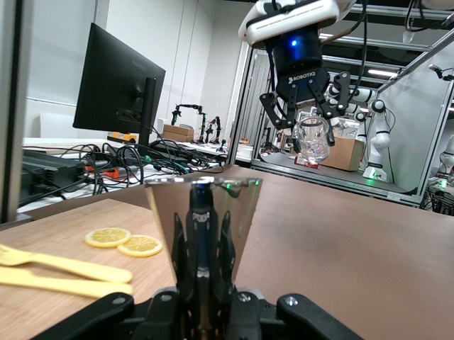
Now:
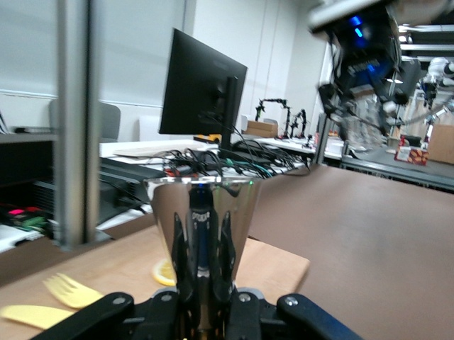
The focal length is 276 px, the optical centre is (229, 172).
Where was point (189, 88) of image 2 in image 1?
[107, 84]
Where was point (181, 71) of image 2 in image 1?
[99, 66]
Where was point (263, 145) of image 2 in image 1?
[180, 146]
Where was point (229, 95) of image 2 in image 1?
[148, 95]
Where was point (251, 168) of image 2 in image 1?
[169, 165]
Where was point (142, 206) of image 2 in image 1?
[63, 193]
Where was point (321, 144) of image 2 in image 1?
[233, 149]
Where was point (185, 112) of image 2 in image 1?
[102, 107]
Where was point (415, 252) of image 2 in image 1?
[302, 224]
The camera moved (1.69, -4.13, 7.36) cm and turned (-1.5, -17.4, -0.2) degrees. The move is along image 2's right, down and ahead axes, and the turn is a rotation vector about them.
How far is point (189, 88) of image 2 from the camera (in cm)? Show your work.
Same point in image 1: (107, 84)
Lens distortion: small
With the camera's turn undone = (107, 84) rotated by (1.5, 17.4, 0.2) degrees = (198, 83)
Disparity in x = 198 − 189 = 9 px, too small to triangulate
Depth ≈ 91.9 cm
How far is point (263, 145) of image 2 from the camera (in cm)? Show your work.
Same point in image 1: (180, 146)
Lens distortion: small
With the camera's turn undone = (180, 146) rotated by (1.5, 17.4, 0.2) degrees = (265, 139)
Disparity in y = 139 − 145 = -6 px, too small to triangulate
Depth ≈ 129.6 cm
